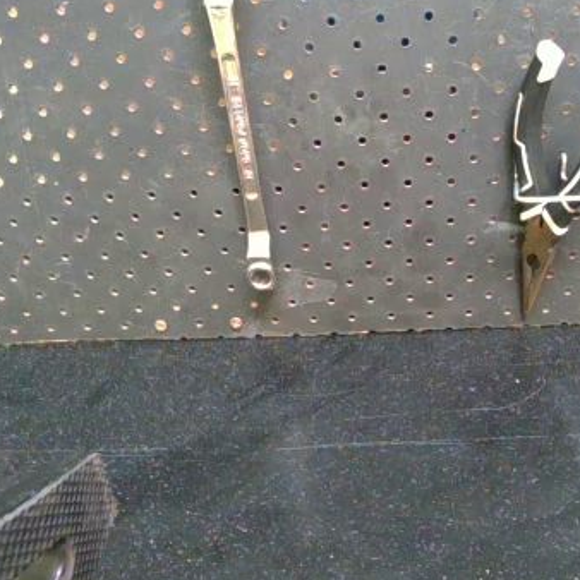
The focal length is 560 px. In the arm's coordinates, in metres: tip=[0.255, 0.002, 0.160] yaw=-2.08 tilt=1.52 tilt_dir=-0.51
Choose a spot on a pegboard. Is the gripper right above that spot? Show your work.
Pegboard: at (35, 201)
Going straight down, the gripper lands: below the picture
Error right in the picture ≈ -0.218 m
Error up in the picture ≈ 0.239 m
Picture right, in the arm's axes = (cos(yaw), sin(yaw)) = (cos(-2.08), sin(-2.08)) = (-0.487, -0.873)
Picture up, in the arm's axes = (-sin(yaw), cos(yaw)) = (0.873, -0.487)
Move = error right × picture right + error up × picture up = -0.218 × (-0.487, -0.873) + 0.239 × (0.873, -0.487) = (0.315, 0.074) m
Target = tip + move = (0.255, 0.002) + (0.315, 0.074) = (0.570, 0.076) m
Length of the move = √(0.315² + 0.074²) = 0.324 m
Lined up (within 0.02 m)? 0.324 ≥ 0.02, so no
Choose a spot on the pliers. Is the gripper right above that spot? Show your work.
Pliers: at (544, 208)
Going straight down, the gripper lands: below the picture
Error right in the picture ≈ 0.085 m
Error up in the picture ≈ 0.227 m
Picture right, in the arm's axes = (cos(yaw), sin(yaw)) = (cos(-2.08), sin(-2.08)) = (-0.487, -0.873)
Picture up, in the arm's axes = (-sin(yaw), cos(yaw)) = (0.873, -0.487)
Move = error right × picture right + error up × picture up = 0.085 × (-0.487, -0.873) + 0.227 × (0.873, -0.487) = (0.157, -0.185) m
Target = tip + move = (0.255, 0.002) + (0.157, -0.185) = (0.412, -0.183) m
Length of the move = √(0.157² + (-0.185)²) = 0.243 m
Lined up (within 0.02 m)? 0.243 ≥ 0.02, so no
